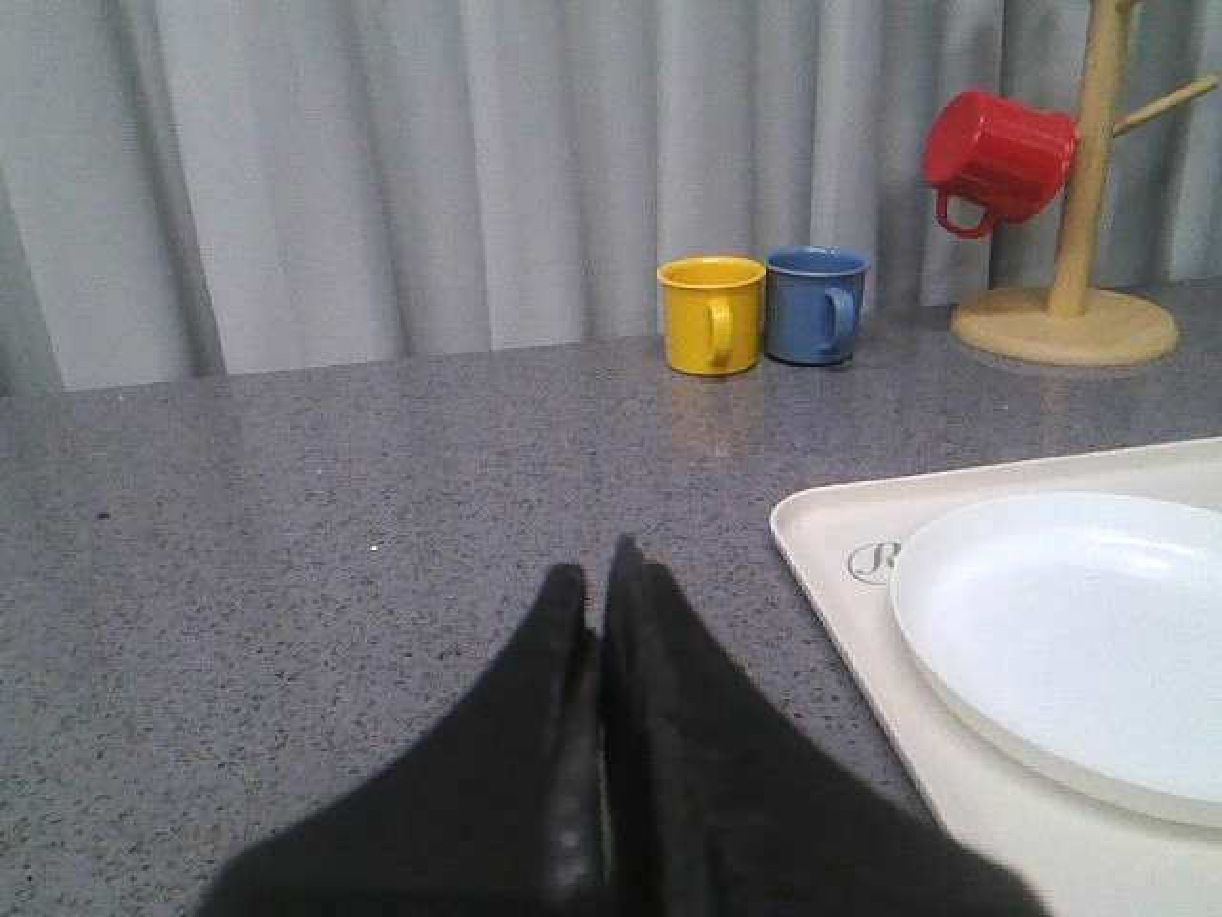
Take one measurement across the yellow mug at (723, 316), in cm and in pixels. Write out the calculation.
True size ≈ 6.5 cm
Edge pixels: (667, 316), (760, 316)
Size in the image = 760 - 667 = 93 px
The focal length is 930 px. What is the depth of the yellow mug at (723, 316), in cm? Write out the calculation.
Distance from the camera = focal length * true size / size in the image = 930 * 6.5 / 93 = 65.0 cm
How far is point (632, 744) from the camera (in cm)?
8.9
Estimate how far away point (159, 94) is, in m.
0.639
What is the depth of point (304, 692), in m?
0.374
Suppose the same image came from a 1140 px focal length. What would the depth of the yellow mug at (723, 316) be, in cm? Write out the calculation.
Distance from the camera = focal length * true size / size in the image = 1140 * 6.5 / 93 = 79.7 cm
